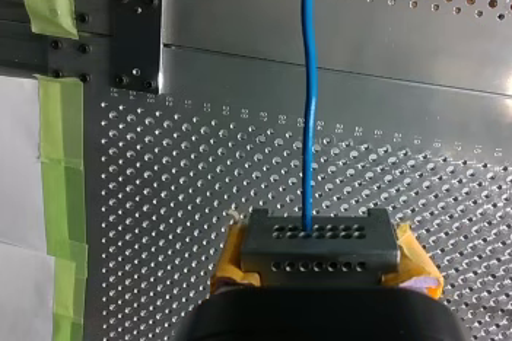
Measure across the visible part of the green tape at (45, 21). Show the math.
Physical size ≈ 4.7 cm
Edges: (29, 15), (73, 15)
Apparent size = 73 − 29 = 44 px
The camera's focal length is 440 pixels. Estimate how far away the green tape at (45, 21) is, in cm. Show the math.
Distance = focal length × physical size / apparent size = 440 × 4.7 / 44 = 47.0 cm
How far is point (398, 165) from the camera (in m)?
0.455
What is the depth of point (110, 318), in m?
0.552
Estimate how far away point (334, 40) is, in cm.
42.5
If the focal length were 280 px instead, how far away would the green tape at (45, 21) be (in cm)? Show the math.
Distance = focal length × physical size / apparent size = 280 × 4.7 / 44 = 29.9 cm
